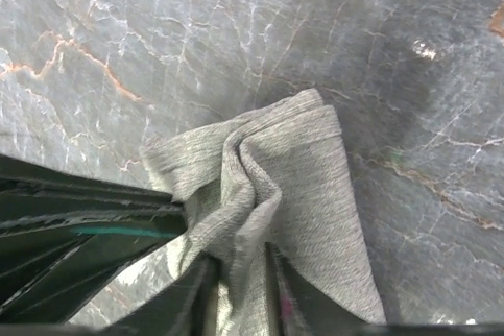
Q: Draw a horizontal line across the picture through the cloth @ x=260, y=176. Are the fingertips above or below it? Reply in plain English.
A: The fingertips appear below the cloth @ x=260, y=176 in the picture.
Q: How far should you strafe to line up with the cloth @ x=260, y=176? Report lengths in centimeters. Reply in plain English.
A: Lining my fingers up with the cloth takes a sideways move of 0.6 cm right.
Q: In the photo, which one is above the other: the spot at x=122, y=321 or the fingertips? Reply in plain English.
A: In the photo, the fingertips are above the spot at x=122, y=321.
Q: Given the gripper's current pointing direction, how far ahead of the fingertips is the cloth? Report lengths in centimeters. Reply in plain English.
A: The along-axis distance from the fingertips to the cloth works out to 1.2 cm.
